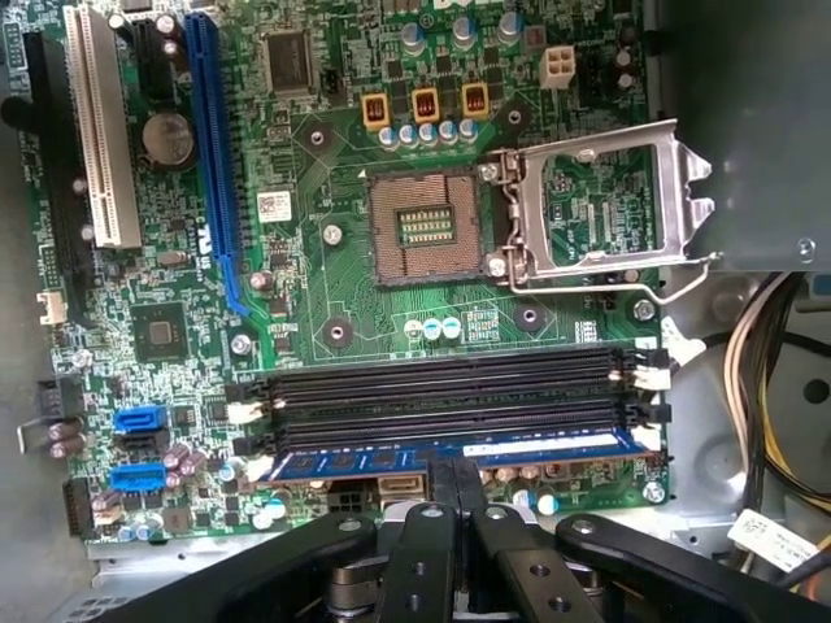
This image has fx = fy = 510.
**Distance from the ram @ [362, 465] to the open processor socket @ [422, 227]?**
approximately 0.092m

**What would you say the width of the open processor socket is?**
approximately 0.041m

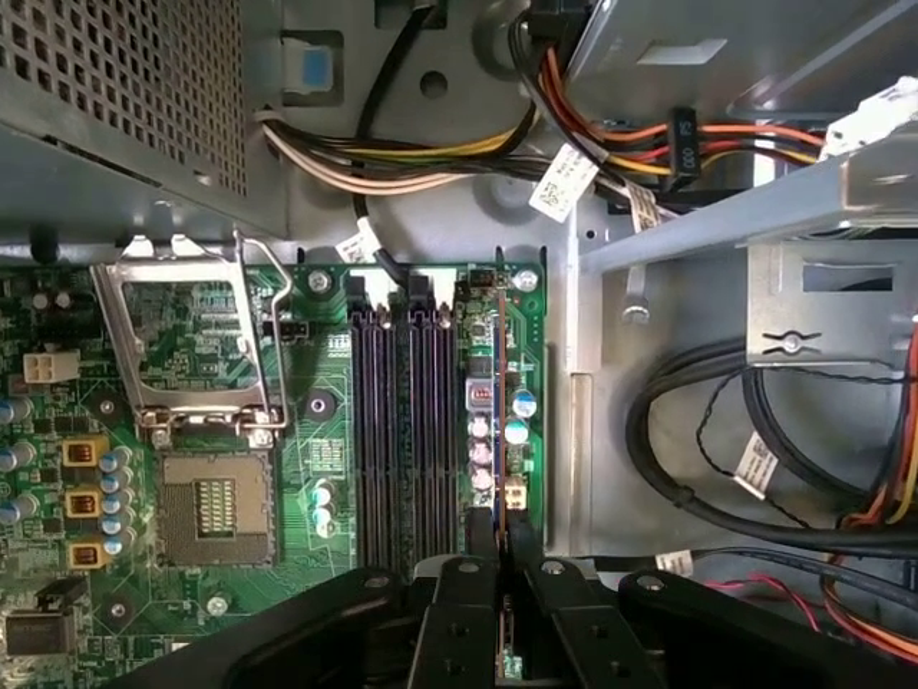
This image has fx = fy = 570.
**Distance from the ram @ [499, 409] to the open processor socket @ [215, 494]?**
approximately 0.106m

